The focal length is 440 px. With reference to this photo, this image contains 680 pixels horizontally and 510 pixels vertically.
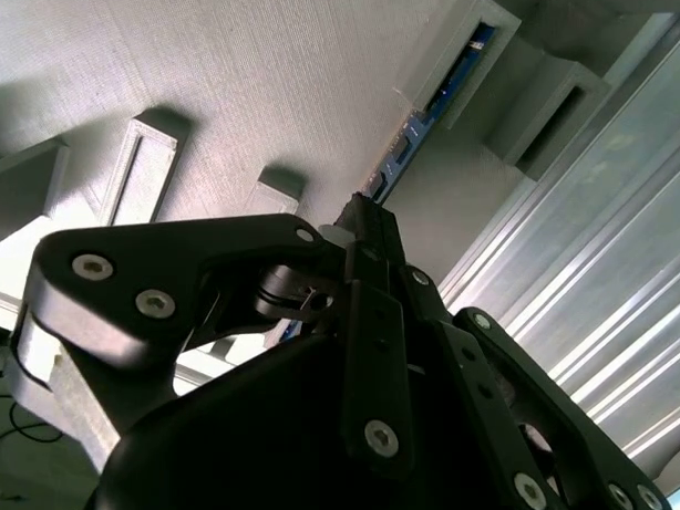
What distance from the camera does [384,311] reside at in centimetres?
9.7

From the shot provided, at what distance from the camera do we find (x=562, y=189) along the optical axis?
0.586 ft

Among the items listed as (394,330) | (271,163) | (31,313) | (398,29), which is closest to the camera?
(31,313)

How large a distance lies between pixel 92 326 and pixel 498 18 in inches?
4.97

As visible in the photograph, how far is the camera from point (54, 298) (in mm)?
68

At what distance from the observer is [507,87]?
153mm

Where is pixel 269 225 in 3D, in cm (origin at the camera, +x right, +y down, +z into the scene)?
(-1.8, -0.8, 11.2)

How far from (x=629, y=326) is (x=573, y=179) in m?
0.09

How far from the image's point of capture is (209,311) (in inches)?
3.96

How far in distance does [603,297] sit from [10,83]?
0.26 m

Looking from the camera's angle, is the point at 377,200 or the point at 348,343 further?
the point at 377,200

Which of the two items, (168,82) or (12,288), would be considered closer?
(168,82)

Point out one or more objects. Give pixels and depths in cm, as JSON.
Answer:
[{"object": "memory stick", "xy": [408, 142], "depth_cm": 15.1}, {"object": "tray", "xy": [203, 82], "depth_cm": 15.2}]

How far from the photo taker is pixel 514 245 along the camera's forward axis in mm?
191

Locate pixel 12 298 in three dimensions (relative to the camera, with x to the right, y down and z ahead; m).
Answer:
(-0.157, 0.021, 0.206)

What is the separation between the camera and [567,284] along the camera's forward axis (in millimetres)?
201

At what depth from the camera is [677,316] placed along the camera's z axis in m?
0.21

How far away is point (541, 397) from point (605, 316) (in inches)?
5.26
